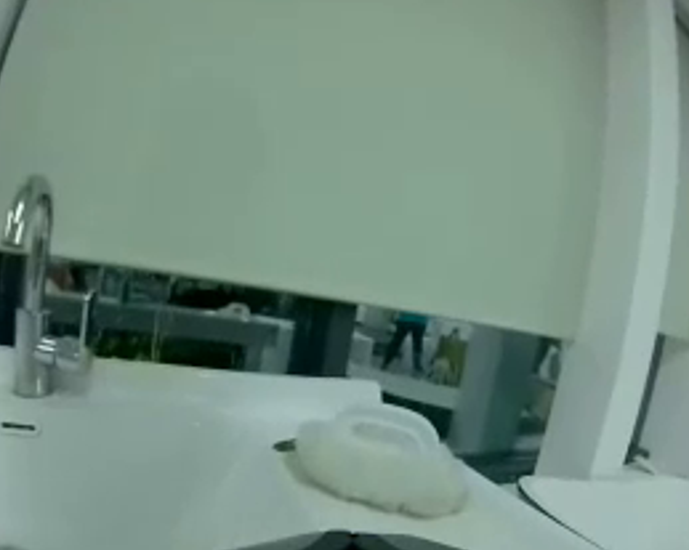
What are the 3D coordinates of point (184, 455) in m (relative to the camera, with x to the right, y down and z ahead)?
(-0.176, 0.194, 0.390)

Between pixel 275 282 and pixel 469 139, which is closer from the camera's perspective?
pixel 275 282

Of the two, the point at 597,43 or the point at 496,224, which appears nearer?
the point at 496,224

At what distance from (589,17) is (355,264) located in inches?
48.12

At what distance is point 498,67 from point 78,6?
37.84 inches

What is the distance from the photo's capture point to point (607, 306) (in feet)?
3.582

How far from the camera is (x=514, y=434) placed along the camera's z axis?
1.487 metres

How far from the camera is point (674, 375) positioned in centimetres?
161.6

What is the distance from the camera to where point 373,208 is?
0.858 m

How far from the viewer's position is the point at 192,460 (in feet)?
1.249

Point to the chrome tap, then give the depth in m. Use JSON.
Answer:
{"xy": [35, 298], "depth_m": 0.414}

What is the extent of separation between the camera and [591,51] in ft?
3.783

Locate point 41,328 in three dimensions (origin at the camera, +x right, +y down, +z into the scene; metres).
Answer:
(-0.366, 0.054, 0.415)

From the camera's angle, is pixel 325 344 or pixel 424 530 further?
pixel 325 344

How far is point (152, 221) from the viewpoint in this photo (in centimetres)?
68.8

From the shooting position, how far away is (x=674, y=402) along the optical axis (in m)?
1.582

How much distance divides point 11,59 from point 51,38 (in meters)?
0.081

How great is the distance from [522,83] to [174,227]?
962 millimetres
